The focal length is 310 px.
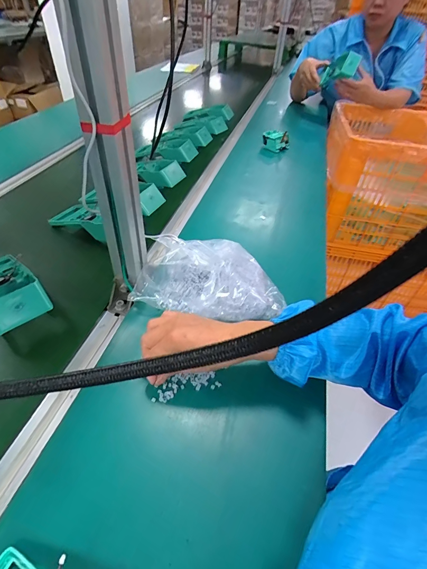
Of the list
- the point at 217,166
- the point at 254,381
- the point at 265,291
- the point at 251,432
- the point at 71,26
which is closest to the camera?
the point at 71,26

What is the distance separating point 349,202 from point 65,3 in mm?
1063

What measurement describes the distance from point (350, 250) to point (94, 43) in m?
1.184

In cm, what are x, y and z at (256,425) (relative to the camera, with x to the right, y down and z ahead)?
(5.1, 17.1, 37.4)

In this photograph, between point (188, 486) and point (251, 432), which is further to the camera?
point (251, 432)

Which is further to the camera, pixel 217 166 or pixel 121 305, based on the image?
pixel 217 166

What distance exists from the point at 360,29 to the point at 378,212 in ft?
2.492

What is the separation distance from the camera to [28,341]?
17.57 inches

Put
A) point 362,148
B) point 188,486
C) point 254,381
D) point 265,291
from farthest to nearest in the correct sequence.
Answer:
point 362,148, point 265,291, point 254,381, point 188,486

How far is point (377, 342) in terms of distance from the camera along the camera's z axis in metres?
0.356

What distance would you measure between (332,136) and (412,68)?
1.732 feet

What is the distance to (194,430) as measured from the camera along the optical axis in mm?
359

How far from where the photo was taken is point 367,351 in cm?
35.7

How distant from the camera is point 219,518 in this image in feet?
1.007

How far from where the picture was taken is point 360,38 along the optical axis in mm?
1225

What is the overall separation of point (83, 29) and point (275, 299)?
40.6 centimetres

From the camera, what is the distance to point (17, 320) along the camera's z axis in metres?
0.436

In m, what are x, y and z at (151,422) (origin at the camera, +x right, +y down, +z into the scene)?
(-0.073, 0.162, 0.363)

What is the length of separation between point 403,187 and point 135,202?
1003 millimetres

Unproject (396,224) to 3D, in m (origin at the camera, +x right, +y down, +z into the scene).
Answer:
(0.665, -0.220, 1.128)

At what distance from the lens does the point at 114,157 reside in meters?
0.352

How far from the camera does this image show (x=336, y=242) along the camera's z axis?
1247 millimetres

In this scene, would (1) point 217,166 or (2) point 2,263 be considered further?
(1) point 217,166
